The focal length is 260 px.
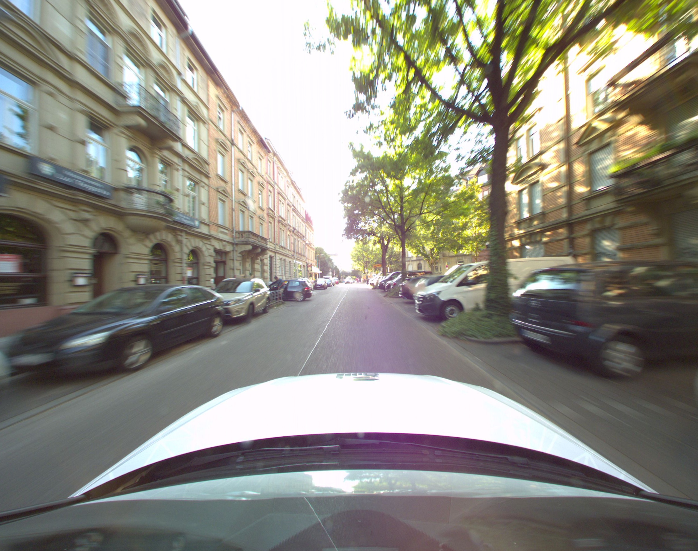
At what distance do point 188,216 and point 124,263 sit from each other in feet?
15.9

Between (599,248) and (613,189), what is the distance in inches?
123

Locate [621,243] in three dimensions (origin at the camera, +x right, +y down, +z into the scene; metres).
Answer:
(10.60, -1.21, 10.36)

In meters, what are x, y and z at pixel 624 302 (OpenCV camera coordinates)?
(3.76, 0.39, 3.64)

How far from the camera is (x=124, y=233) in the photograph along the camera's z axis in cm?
1060

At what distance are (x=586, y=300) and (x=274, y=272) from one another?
29332 mm

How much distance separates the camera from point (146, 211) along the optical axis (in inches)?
473

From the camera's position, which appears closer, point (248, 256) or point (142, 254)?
point (142, 254)

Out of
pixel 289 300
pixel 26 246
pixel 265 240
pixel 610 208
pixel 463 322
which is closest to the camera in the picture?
pixel 463 322

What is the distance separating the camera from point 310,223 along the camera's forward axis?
5609 centimetres

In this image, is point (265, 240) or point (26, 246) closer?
point (26, 246)

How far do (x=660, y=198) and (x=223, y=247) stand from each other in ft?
71.8

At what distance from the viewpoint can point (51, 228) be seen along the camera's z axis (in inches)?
322

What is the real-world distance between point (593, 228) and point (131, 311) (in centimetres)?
1637

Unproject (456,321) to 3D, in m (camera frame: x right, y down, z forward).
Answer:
(2.65, 1.22, 6.76)

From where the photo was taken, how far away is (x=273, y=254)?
30.0 m

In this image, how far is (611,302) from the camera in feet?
11.9

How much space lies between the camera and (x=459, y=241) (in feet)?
85.3

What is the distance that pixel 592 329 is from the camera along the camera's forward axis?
3.62 metres

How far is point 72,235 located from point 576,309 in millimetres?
13618

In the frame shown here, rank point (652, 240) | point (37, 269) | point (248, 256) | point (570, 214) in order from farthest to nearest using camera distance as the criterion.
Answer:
point (248, 256) → point (570, 214) → point (652, 240) → point (37, 269)

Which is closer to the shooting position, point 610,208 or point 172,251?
point 610,208

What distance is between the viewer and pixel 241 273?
22.0 metres
